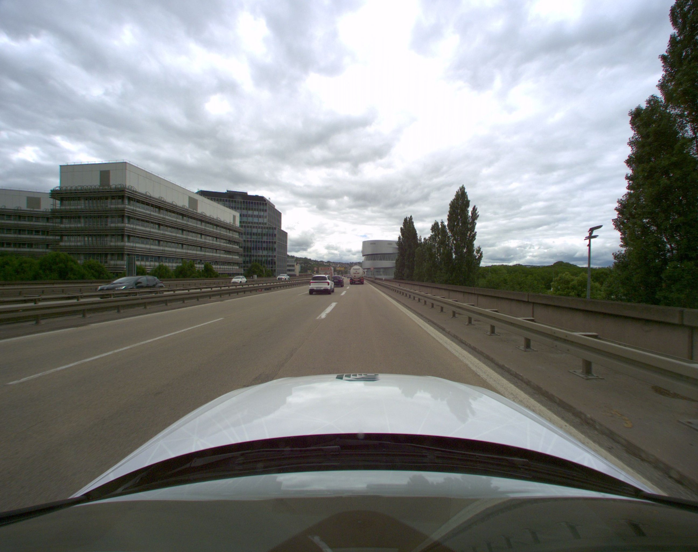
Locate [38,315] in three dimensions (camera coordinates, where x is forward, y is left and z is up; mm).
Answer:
(8632, 10442, -1344)

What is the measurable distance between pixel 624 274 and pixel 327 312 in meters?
14.4

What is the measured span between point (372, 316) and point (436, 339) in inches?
157

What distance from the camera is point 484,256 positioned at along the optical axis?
3972 cm

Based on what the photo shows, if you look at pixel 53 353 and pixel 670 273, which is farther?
pixel 670 273

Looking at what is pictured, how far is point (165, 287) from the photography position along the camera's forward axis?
15741 millimetres

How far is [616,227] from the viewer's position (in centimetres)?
1411

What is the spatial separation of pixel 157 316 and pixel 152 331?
3.61 meters

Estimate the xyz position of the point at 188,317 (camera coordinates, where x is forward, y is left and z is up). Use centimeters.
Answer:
(1006, 637, -163)

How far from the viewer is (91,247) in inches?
2334

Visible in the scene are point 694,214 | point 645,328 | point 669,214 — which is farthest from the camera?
point 669,214

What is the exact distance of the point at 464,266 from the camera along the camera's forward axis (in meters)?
38.7

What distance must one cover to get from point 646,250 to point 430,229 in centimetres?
4034

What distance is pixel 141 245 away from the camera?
209 feet

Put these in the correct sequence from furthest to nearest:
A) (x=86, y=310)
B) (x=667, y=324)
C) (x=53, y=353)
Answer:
(x=86, y=310)
(x=53, y=353)
(x=667, y=324)

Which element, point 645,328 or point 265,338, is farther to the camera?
point 265,338

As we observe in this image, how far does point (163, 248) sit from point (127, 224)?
11.2 m

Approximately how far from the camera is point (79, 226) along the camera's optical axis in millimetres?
61244

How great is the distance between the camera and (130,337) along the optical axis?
22.3 ft

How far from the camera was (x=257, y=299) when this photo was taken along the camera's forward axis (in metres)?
17.7

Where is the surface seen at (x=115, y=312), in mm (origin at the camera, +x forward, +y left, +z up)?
(10928, 9991, -1562)

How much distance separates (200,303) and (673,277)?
22.4 m

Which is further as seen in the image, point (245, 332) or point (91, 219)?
point (91, 219)
